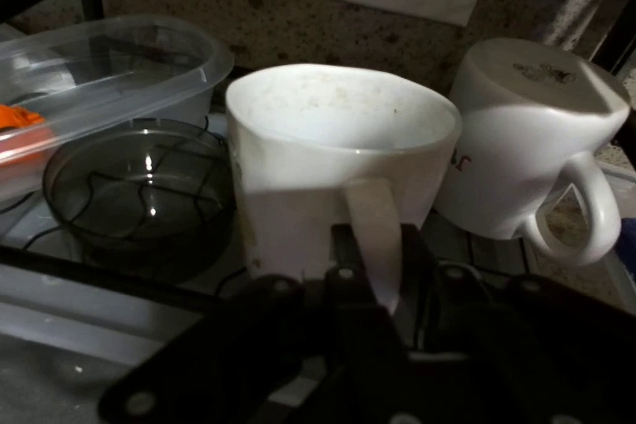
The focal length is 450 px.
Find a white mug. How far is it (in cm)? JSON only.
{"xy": [542, 104], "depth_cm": 24.3}
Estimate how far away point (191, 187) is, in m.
0.308
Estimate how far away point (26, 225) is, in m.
0.295
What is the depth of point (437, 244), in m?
0.305
